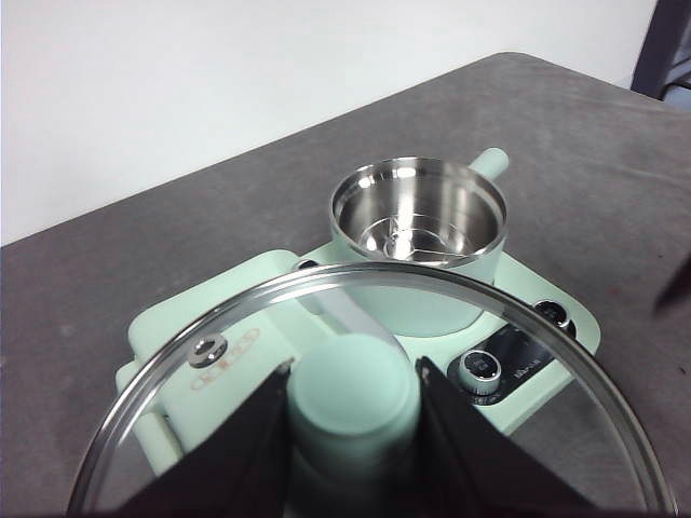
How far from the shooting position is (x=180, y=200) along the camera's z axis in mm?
694

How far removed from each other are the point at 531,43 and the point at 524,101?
31.3cm

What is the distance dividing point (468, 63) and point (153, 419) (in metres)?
0.899

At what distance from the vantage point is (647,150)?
74.4 cm

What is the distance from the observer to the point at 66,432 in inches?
17.25

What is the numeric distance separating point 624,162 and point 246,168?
0.559 meters

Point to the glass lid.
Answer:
(216, 351)

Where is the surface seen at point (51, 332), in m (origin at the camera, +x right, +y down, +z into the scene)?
(-0.321, 0.078, 0.523)

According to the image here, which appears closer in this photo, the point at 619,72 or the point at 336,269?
the point at 336,269

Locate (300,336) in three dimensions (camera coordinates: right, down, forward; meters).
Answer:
(-0.021, 0.031, 0.197)

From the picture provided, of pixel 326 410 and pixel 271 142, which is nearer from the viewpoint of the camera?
pixel 326 410

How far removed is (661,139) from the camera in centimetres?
76.6

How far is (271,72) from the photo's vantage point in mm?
737

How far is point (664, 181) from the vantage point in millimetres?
685

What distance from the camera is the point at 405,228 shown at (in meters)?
0.484

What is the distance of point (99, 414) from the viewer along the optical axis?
45.0 cm

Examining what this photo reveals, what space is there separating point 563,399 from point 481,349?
104 millimetres

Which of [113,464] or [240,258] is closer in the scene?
[113,464]
